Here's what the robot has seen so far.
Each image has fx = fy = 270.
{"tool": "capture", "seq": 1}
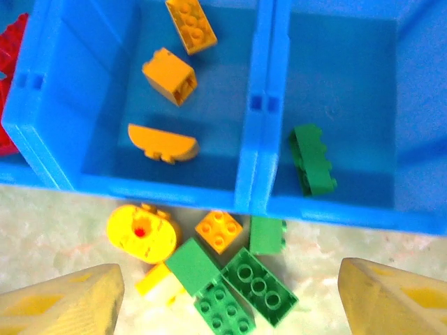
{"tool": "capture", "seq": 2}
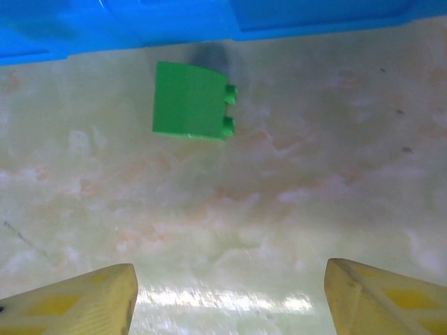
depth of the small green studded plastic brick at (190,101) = 123 millimeters
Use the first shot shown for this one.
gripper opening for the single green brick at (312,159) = 29 millimeters
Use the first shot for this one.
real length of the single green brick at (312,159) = 63 millimeters
